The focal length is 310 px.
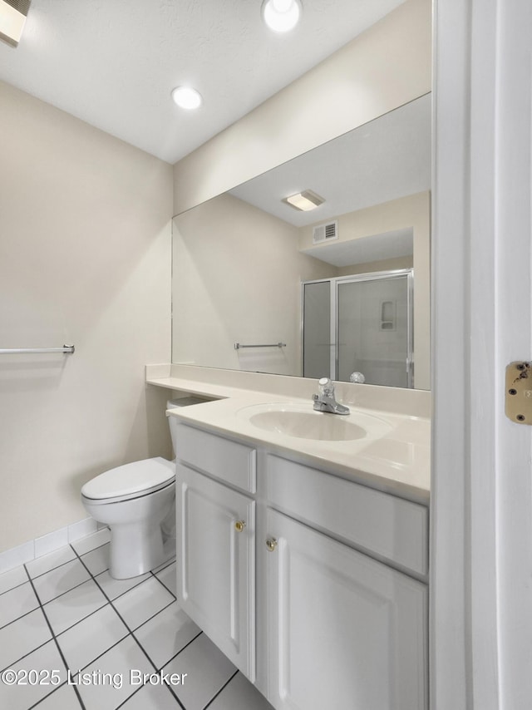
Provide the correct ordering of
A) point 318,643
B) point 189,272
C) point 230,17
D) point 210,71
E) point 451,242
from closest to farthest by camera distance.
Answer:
point 451,242 < point 318,643 < point 230,17 < point 210,71 < point 189,272

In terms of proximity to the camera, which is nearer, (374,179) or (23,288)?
(374,179)

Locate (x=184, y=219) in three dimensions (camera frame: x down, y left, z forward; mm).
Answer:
(-903, 539, 2029)

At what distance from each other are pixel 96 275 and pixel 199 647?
5.86 feet

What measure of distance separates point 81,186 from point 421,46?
167 cm

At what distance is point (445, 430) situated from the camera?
425mm

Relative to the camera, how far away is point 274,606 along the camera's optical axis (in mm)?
810

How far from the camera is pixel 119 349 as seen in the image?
184 centimetres

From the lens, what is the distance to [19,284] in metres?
1.48

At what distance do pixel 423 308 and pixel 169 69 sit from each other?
1.50m

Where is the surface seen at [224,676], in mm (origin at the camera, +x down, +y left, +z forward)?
(1064, 139, 1011)

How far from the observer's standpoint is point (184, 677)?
100 cm

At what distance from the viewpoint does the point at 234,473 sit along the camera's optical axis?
2.96 ft

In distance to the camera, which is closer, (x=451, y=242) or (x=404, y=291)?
(x=451, y=242)

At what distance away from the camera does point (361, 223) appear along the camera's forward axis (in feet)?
4.09

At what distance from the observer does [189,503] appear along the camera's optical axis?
3.51ft

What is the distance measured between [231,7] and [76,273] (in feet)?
4.39

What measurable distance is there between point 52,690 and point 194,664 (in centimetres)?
43

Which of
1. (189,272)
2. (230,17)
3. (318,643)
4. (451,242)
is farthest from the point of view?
(189,272)

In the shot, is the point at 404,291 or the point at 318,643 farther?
the point at 404,291

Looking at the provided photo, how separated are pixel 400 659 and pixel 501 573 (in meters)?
0.40

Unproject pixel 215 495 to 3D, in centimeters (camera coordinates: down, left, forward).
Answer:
(45, 16, 97)

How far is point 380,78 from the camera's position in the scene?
3.79 feet
